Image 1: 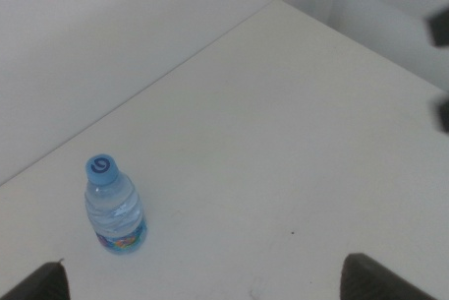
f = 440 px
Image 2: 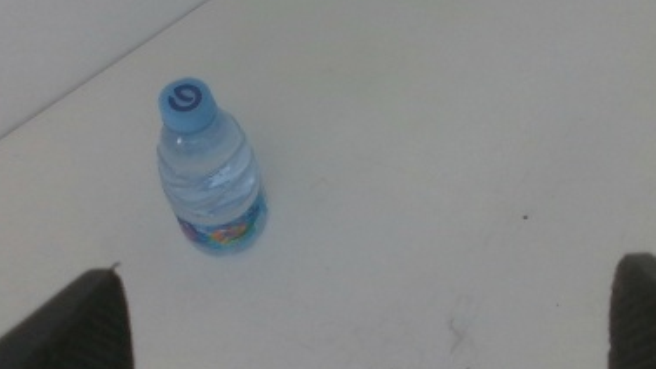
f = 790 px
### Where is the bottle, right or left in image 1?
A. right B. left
B

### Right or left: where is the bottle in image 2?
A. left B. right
A

